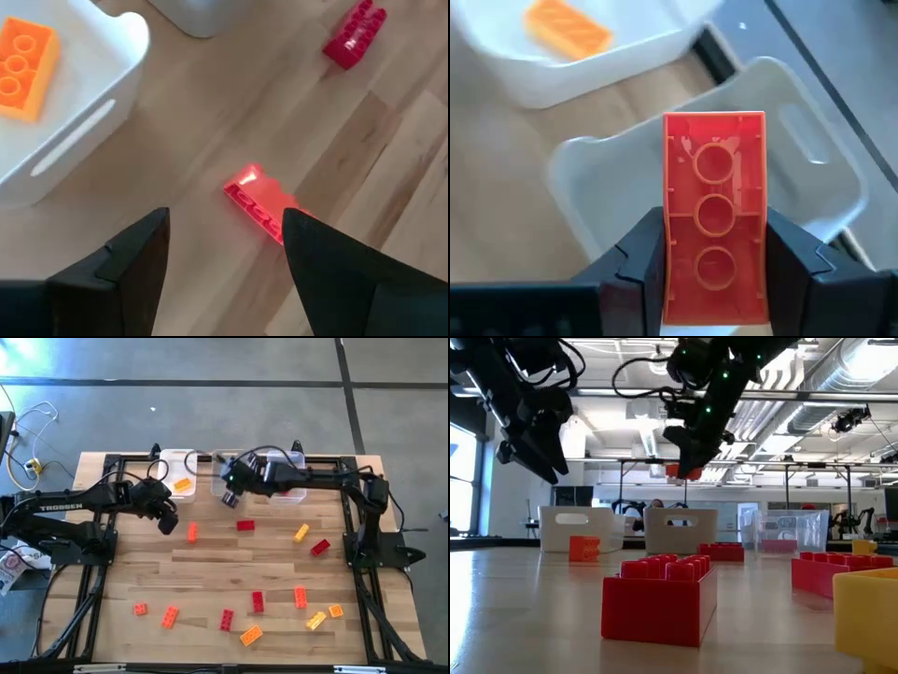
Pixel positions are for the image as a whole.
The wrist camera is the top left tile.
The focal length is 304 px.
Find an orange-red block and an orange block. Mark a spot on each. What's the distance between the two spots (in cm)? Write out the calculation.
Orange-red block: pixel (262, 201), depth ~ 20.5 cm
Orange block: pixel (15, 67), depth ~ 19.9 cm
Gap across the image ~ 18.8 cm
Depth gap = 20.5 - 19.9 = 0.6 cm
Distance = sqrt(gap across the image**2 + depth gap**2) = sqrt(18.8**2 + 0.6**2) = 18.8 cm
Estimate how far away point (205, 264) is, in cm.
21.8
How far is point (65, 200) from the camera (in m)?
0.210
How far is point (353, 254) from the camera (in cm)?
7.2
